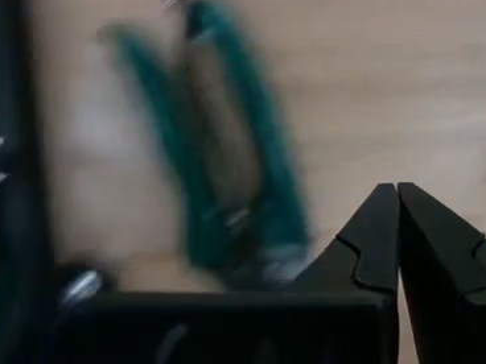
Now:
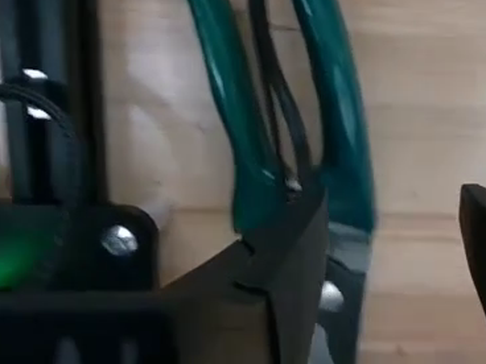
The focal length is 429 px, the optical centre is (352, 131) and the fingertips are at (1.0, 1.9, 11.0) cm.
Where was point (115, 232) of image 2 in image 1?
[72, 288]
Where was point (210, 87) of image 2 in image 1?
[152, 145]
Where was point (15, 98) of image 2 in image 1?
out of view
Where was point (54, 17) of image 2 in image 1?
[2, 94]
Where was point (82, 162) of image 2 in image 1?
[35, 223]
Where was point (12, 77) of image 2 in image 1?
out of view
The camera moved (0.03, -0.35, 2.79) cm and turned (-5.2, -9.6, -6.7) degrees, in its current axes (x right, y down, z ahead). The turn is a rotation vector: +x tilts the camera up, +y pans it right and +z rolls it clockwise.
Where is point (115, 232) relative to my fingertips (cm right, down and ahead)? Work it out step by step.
Same point in image 1: (72, 288)
Lens distortion: small
With the camera's turn undone = (72, 288) rotated by (5.2, 9.6, 6.7) degrees = (158, 208)
Disparity in x = 158 - 115 = 43 px
Pixels from centre = 158 - 352 = -194 px
Depth = (focal length * move right - pixels from centre * move ahead) / disparity = (429 * 0.03 - (-194) * 2.79) / 43 = (12.87 - (-541.26)) / 43 = 554.13 / 43 = 12.9 cm
Right of the camera = (x - centre x) * depth / focal length = (115 - 352) * 12.9 / 429 = -7.1 cm
Down from the camera = (y - centre y) * depth / focal length = (232 - 131) * 12.9 / 429 = 3.0 cm
Offset = (right, down, depth) - fingertips = (-7.1, 3.0, 12.9) - (1.0, 1.9, 11.0) = (-8.1, 1.1, 1.9) cm
Would the fingertips close on that exact spot? no
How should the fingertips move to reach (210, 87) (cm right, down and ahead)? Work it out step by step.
Same point in image 1: (152, 145)
Lens distortion: small
With the camera's turn undone = (152, 145) rotated by (5.2, 9.6, 6.7) degrees = (235, 88)
Disparity in x = 235 - 210 = 25 px
Pixels from centre = 235 - 352 = -117 px
Depth = (focal length * move right - pixels from centre * move ahead) / disparity = (429 * 0.03 - (-117) * 2.79) / 25 = (12.87 - (-326.43)) / 25 = 339.3 / 25 = 13.6 cm
Right of the camera = (x - centre x) * depth / focal length = (210 - 352) * 13.6 / 429 = -4.5 cm
Down from the camera = (y - centre y) * depth / focal length = (87 - 131) * 13.6 / 429 = -1.4 cm
Offset = (right, down, depth) - fingertips = (-4.5, -1.4, 13.6) - (1.0, 1.9, 11.0) = (-5.5, -3.3, 2.6) cm
Would the fingertips close on that exact spot? no
